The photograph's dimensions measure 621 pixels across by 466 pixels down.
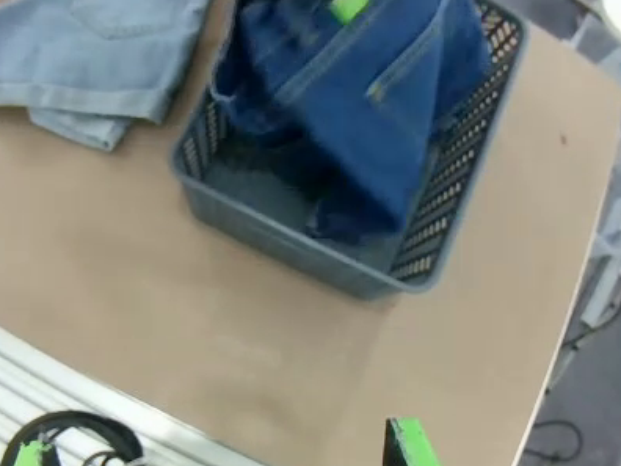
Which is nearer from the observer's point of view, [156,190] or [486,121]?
[486,121]

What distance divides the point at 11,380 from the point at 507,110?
0.650m

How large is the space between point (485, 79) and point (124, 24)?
0.370 meters

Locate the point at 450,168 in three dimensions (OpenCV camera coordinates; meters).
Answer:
(0.128, -0.061, 0.512)

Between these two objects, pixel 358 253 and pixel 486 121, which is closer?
pixel 486 121

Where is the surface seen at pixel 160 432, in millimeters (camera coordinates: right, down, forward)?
(-171, 221, 599)

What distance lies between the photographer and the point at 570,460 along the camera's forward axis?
1436mm

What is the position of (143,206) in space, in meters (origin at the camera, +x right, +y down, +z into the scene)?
(-0.157, -0.027, 0.520)

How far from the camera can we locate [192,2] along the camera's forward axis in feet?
1.826

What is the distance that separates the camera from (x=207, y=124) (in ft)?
1.511

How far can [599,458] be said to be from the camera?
1448 mm

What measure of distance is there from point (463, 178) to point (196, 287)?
0.254 meters

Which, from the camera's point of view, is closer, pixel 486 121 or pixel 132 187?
pixel 486 121

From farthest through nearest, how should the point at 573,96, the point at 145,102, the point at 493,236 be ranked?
the point at 573,96, the point at 493,236, the point at 145,102

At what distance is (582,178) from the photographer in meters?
0.612

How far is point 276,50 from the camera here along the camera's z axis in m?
0.372

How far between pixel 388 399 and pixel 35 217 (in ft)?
1.238

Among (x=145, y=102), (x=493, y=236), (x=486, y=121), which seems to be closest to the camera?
(x=486, y=121)

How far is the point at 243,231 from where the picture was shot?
474 mm

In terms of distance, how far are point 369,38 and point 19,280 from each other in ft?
1.218

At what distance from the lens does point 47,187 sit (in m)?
0.509

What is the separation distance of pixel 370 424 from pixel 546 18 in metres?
1.776

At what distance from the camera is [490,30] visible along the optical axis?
0.528 m
